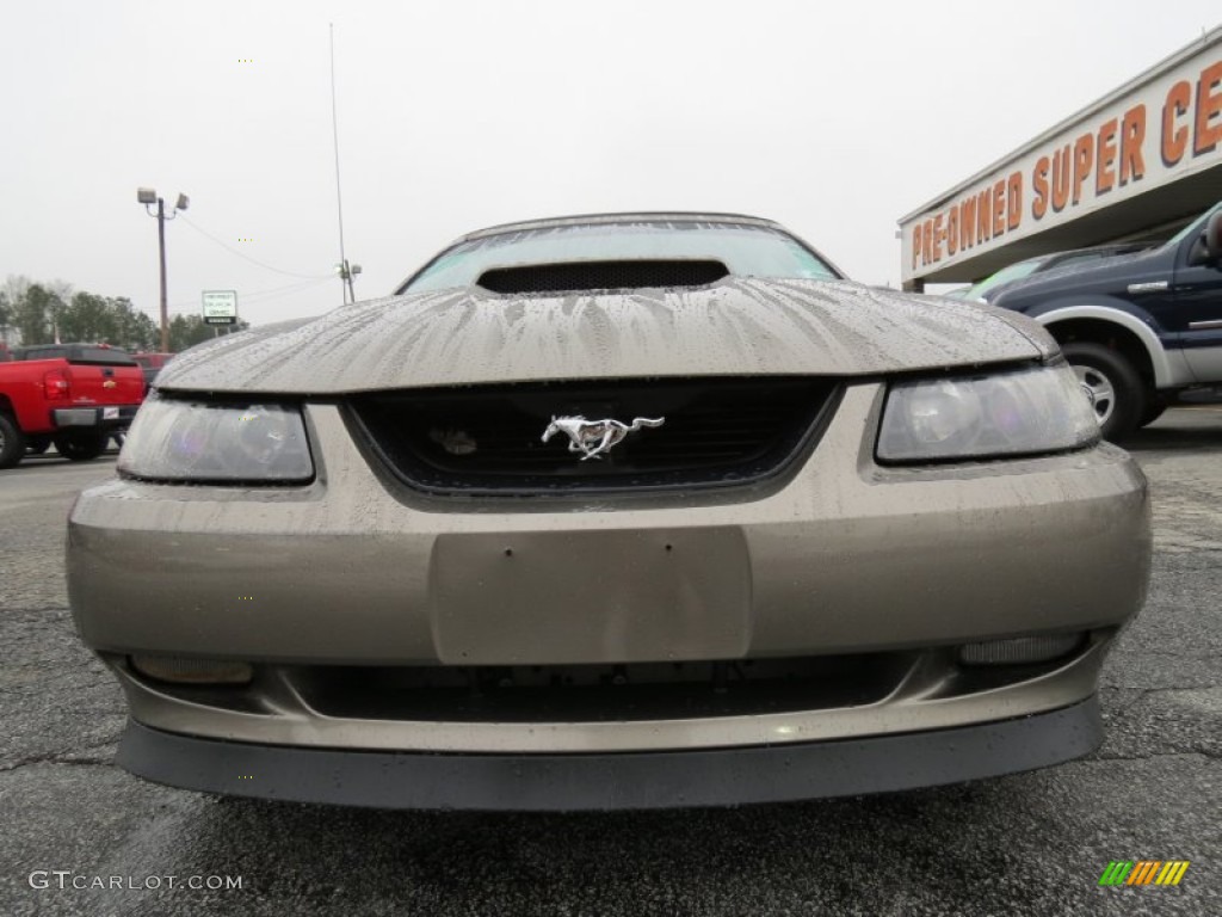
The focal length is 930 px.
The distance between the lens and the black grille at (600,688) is 1.50 m.
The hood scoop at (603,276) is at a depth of 2.34 m.
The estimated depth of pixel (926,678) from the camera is 1.46 m.
